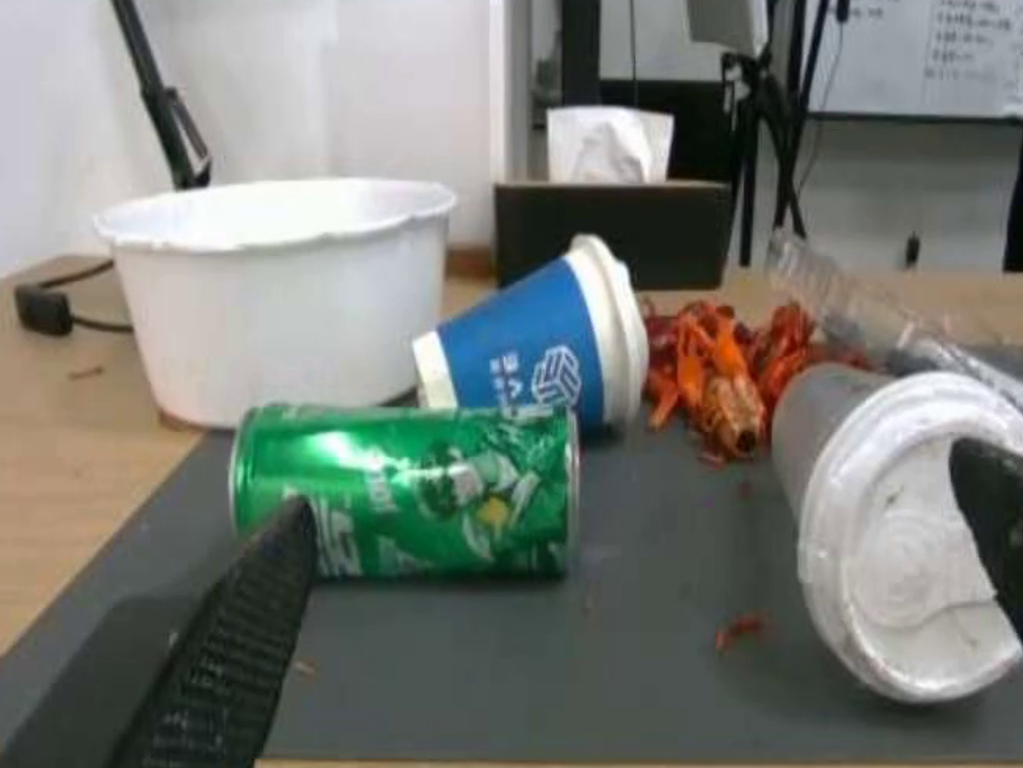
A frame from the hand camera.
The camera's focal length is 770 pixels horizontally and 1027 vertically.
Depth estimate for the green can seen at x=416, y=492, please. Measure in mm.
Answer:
308 mm
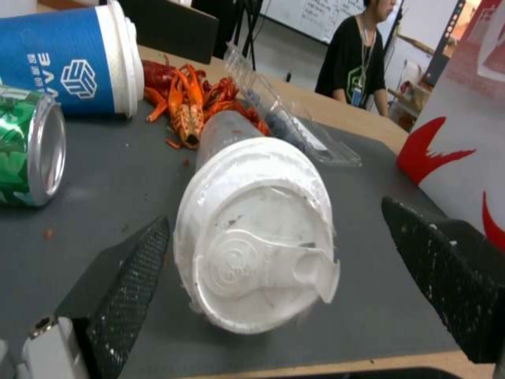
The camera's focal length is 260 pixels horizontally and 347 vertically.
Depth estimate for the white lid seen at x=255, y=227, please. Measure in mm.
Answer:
119 mm
